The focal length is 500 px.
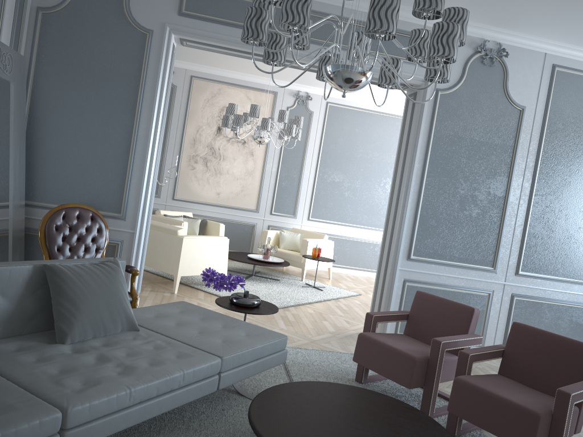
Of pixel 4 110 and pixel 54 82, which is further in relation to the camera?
pixel 54 82

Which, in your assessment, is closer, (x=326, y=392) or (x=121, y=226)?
(x=326, y=392)

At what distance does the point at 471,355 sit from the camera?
267 cm

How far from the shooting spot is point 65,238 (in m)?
3.46

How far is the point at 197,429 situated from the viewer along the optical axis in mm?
2322

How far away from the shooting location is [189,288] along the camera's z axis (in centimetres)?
520

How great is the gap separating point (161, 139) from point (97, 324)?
6.90ft

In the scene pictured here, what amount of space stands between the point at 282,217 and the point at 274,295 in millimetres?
2407

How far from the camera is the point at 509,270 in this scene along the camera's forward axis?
4372mm

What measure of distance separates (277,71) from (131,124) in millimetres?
1912

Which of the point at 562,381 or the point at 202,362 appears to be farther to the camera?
the point at 562,381

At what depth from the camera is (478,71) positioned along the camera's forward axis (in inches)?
166

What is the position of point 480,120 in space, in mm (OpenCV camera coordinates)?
(1584, -750, 4238)

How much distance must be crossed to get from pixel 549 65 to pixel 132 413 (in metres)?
4.21

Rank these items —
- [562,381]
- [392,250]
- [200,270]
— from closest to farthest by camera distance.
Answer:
[562,381]
[392,250]
[200,270]

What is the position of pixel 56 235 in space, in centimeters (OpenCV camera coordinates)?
(-159, 18, 341)

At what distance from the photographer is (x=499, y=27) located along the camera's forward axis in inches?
162

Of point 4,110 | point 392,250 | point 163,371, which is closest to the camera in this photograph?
point 163,371

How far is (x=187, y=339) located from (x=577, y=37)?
12.5 feet

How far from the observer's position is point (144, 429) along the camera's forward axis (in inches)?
88.7

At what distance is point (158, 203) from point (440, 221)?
450 cm

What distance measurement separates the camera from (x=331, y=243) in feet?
23.3

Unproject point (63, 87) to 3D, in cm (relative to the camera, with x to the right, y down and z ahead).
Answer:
(-167, -89, 370)
